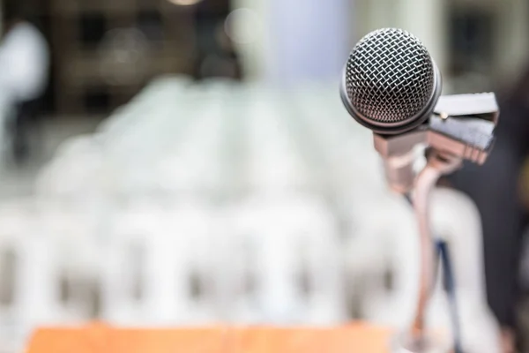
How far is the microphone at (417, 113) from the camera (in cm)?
68.4
